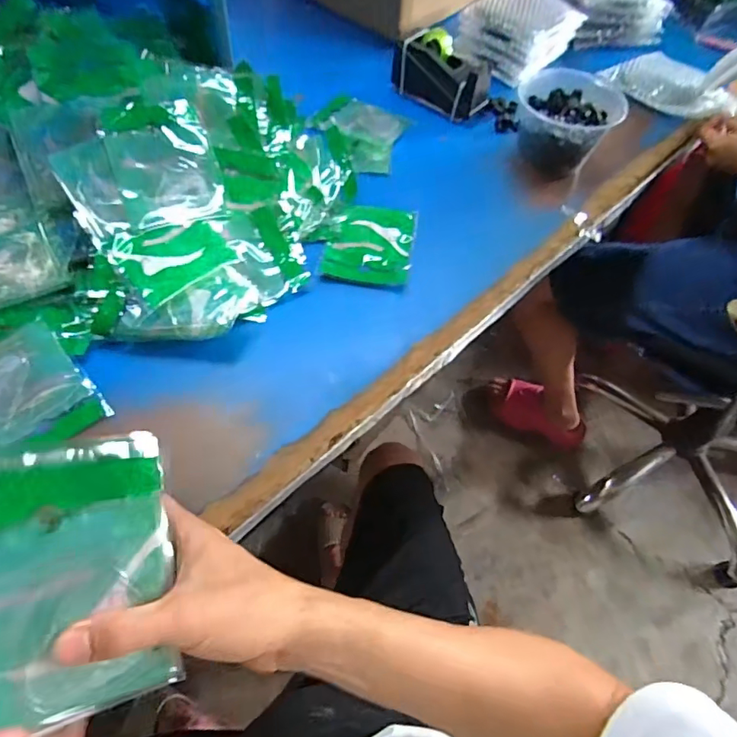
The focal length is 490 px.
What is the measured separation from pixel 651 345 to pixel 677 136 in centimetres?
33.4

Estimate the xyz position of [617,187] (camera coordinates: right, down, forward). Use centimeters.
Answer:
(35.4, -25.8, 69.9)

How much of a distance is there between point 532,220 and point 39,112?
24.38 inches

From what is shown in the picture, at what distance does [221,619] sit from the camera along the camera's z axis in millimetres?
272

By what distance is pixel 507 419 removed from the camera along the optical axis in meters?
1.270

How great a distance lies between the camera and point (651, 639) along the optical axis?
103.5 cm

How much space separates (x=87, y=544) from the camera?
267mm

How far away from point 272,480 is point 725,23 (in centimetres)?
140.2

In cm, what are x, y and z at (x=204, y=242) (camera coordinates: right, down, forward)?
(-17.2, -13.2, 51.4)

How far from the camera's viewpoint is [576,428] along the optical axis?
4.045ft

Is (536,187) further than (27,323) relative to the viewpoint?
Yes

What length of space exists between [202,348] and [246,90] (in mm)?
304

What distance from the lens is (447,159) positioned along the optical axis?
2.441 feet

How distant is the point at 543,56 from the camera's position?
816 mm

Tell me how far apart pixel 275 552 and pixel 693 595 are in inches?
37.33

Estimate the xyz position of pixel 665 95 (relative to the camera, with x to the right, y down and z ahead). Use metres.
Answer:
(0.489, -0.449, 0.808)

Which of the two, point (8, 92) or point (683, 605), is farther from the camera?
point (683, 605)

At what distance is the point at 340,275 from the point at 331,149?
18.3 cm

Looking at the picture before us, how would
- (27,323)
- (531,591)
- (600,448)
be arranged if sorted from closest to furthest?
1. (27,323)
2. (531,591)
3. (600,448)

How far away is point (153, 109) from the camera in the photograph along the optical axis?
0.524 metres

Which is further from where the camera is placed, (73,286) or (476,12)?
(476,12)

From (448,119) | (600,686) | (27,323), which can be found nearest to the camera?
(600,686)

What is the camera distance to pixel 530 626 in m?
1.040
